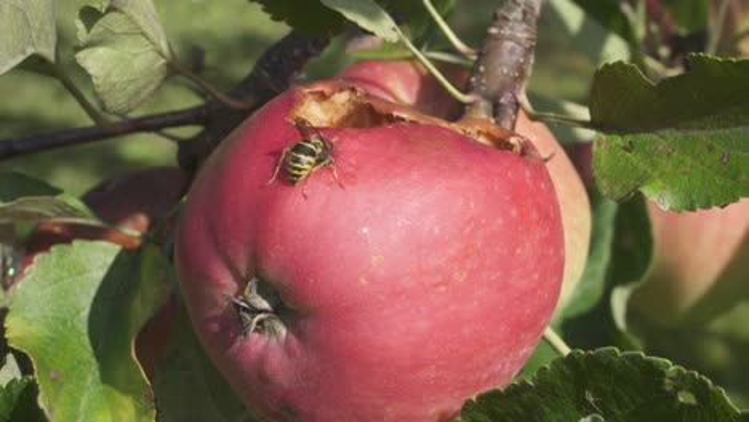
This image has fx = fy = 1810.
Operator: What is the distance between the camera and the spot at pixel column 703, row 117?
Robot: Maybe 342 mm.
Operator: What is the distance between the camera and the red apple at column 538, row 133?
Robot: Maybe 385 mm.
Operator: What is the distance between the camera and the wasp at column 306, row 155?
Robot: Maybe 321 mm.
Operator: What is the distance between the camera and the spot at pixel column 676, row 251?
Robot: Maybe 546 mm.
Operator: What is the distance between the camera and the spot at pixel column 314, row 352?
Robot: Maybe 327 mm.
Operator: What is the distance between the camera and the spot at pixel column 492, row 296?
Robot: Maybe 328 mm.
